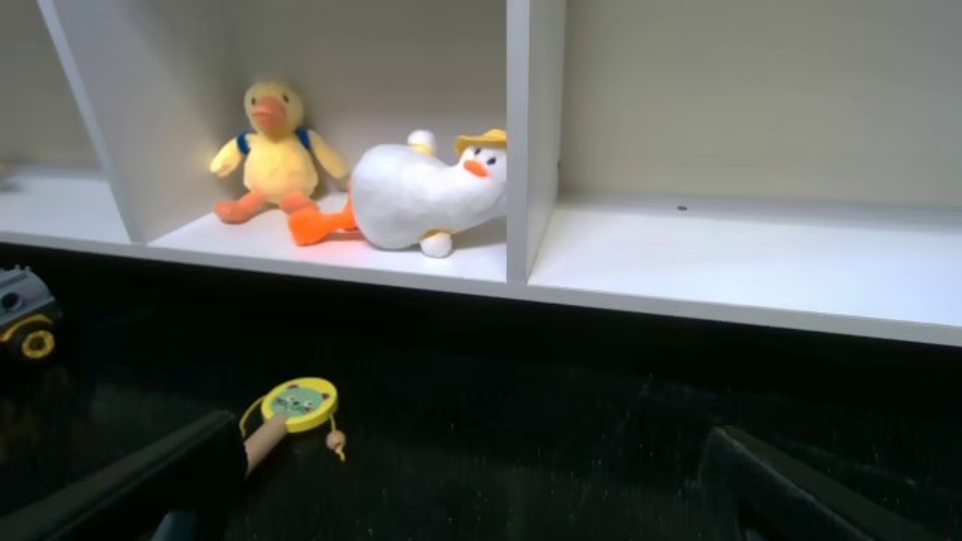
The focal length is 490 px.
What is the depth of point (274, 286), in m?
0.510
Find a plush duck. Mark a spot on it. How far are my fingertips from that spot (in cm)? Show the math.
Where the fingertips would meet: at (480, 426), depth ≈ 9.9 cm
Plush duck: at (418, 200), depth ≈ 34.0 cm
Ahead = object depth - fingertip depth = 34.0 - 9.9 = 24.1 cm
Right of the fingertips ≈ -4.2 cm
Down from the fingertips ≈ -8.2 cm
Straight-line distance = √(ahead² + right² + down²) = √(24.1² + (-4.2)² + (-8.2)²) = 25.8 cm
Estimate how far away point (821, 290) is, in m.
0.306
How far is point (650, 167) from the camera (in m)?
0.463
